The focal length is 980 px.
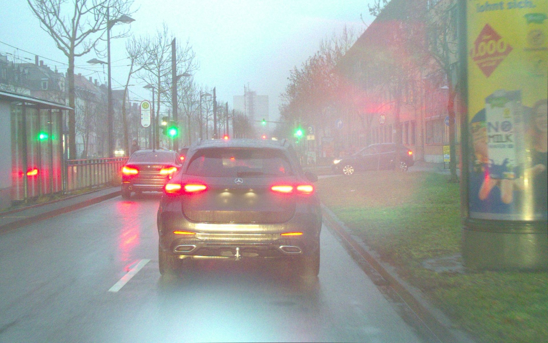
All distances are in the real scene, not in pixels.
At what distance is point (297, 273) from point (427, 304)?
1667 mm

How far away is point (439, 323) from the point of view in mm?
8090

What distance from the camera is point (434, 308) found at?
892 centimetres

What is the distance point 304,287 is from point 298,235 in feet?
1.81

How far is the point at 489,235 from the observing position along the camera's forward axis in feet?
35.8

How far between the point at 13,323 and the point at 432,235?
26.3ft

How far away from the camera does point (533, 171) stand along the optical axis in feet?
35.0

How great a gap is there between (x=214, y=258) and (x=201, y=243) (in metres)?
0.21

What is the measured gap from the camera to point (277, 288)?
10.3 metres

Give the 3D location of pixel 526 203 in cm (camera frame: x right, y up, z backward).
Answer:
(278, -38, -1070)

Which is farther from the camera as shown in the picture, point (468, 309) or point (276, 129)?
point (276, 129)

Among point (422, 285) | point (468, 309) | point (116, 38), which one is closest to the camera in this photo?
point (468, 309)

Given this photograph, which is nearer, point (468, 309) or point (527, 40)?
point (468, 309)

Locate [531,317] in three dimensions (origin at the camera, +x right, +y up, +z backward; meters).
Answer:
(2.04, -1.16, -7.69)

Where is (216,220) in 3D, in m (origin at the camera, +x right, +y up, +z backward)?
(-0.59, -0.55, -10.35)

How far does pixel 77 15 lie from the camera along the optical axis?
3101 centimetres

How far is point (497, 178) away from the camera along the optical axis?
10.9 meters

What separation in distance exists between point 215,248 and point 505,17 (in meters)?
4.04

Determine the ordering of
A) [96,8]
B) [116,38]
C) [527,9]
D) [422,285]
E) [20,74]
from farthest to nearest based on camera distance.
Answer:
[20,74] → [116,38] → [96,8] → [527,9] → [422,285]

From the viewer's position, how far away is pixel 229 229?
406 inches

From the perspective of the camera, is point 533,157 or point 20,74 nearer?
point 533,157

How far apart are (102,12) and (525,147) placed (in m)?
20.5

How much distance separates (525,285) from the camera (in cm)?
960
